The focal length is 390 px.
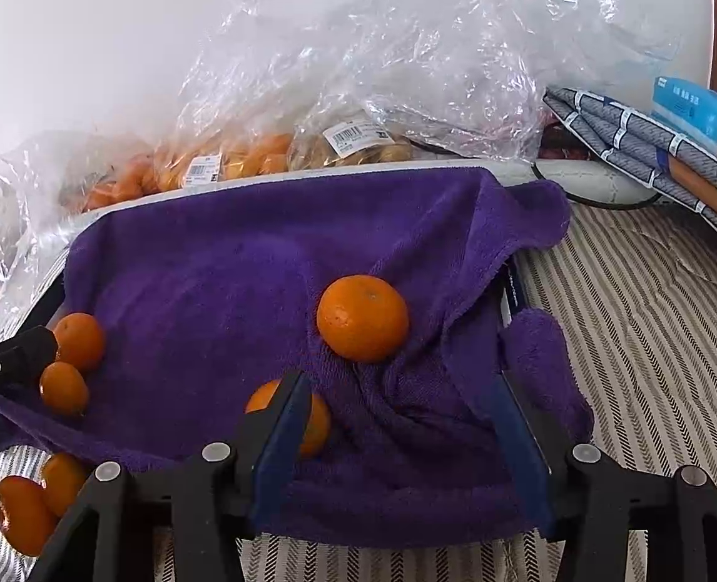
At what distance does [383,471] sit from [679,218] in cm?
28.4

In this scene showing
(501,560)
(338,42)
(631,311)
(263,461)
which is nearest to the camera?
(263,461)

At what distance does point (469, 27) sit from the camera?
234 millimetres

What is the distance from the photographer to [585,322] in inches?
6.90

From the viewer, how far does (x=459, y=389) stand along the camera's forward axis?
0.150 metres

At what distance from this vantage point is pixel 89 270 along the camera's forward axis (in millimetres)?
264

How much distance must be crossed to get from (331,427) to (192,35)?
1.440ft

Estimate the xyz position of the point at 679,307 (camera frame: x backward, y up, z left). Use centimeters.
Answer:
(-16.4, -1.2, -18.3)

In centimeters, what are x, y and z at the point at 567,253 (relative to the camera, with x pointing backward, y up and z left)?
(-21.6, 2.3, -13.0)

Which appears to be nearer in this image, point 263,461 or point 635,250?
point 263,461

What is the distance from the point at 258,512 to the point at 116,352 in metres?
0.203

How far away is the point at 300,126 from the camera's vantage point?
327 millimetres

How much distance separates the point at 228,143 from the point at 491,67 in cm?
25.5

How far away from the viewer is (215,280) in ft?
0.811

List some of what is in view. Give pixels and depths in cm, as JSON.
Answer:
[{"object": "striped bed", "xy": [674, 354], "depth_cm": 14.5}]

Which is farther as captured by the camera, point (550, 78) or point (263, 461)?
point (550, 78)

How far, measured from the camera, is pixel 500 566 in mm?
104

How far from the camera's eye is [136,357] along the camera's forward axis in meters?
0.207
